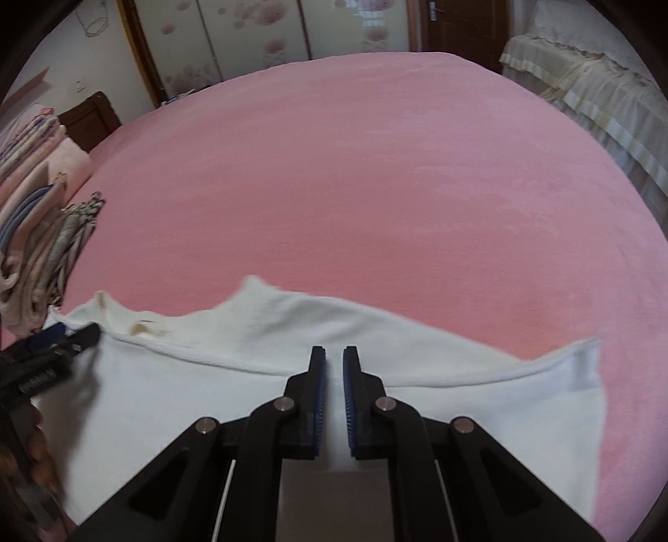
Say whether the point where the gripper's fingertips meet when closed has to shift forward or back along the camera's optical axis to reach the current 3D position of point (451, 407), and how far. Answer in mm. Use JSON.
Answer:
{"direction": "back", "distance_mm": 33}

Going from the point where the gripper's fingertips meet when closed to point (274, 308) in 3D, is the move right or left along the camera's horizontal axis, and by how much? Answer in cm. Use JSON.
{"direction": "left", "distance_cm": 3.3}

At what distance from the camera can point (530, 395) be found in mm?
88

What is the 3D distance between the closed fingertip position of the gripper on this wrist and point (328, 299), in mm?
31

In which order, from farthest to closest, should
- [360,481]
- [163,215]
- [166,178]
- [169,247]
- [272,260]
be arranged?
1. [166,178]
2. [163,215]
3. [169,247]
4. [272,260]
5. [360,481]

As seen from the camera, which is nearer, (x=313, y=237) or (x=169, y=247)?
(x=313, y=237)

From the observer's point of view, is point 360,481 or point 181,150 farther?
point 181,150

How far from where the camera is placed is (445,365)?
0.108 metres

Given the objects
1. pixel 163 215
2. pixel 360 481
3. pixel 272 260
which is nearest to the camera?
pixel 360 481

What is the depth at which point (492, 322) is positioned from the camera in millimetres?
117

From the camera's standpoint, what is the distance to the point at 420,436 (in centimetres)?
6.0

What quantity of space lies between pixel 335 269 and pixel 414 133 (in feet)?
0.651

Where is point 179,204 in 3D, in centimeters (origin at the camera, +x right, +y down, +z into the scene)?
(-16.9, -9.1, 23.1)

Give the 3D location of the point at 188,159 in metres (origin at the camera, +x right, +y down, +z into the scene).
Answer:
(-0.221, -0.193, 0.304)

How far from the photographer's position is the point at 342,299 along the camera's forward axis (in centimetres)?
13.4

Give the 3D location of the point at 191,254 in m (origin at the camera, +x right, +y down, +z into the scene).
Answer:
(-0.115, -0.027, 0.182)

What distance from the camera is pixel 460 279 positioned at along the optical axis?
0.441 feet

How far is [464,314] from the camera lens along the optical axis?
0.402 ft

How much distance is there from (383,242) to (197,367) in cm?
13.4

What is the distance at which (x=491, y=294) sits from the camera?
0.414ft

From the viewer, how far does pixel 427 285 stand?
13.6 centimetres

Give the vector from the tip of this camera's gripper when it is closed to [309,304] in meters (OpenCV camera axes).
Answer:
(-0.014, -0.028, 0.003)

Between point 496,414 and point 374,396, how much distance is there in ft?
0.205

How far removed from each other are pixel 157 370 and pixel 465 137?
13.66 inches

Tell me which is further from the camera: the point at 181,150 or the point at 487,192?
the point at 181,150

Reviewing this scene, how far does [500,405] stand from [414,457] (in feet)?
0.224

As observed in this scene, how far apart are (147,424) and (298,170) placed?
23.2 centimetres
